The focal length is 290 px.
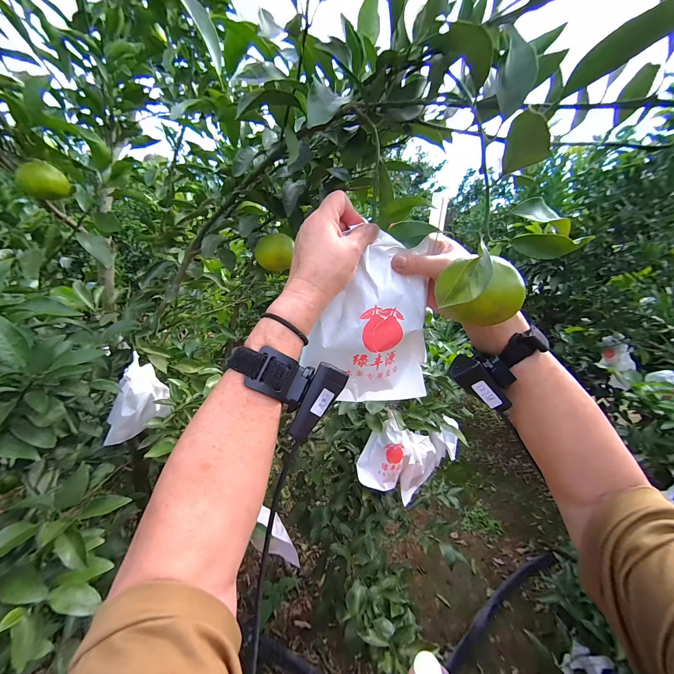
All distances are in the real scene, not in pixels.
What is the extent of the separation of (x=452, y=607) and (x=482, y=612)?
0.115 m

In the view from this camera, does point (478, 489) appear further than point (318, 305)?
Yes

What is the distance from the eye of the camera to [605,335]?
1.118 m

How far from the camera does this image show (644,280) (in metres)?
0.983

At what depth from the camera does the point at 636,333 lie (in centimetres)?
106.6

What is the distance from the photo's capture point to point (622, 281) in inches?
41.83

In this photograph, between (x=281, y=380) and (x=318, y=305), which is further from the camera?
(x=318, y=305)

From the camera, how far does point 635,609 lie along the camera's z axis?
0.212 m

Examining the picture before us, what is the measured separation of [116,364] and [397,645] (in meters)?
0.883

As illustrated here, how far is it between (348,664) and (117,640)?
1.365 metres

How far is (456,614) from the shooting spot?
1.170 m

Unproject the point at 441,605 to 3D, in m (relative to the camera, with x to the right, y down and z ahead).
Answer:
(0.441, 1.129, 1.209)

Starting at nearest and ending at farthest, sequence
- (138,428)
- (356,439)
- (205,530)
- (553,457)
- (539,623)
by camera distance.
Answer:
(205,530)
(553,457)
(138,428)
(356,439)
(539,623)

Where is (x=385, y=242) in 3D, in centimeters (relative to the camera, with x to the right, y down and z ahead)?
(5.1, -9.9, 30.1)

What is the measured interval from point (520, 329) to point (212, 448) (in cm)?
30.4

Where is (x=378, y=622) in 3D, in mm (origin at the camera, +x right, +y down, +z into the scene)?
(98, 675, 679)

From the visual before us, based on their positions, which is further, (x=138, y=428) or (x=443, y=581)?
(x=443, y=581)

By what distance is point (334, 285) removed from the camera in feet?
0.842

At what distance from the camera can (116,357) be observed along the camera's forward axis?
25.07 inches

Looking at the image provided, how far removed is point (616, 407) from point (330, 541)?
1.789 m

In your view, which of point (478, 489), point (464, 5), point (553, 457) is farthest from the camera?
point (478, 489)

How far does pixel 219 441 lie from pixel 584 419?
33.5cm

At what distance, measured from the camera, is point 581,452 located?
277 mm
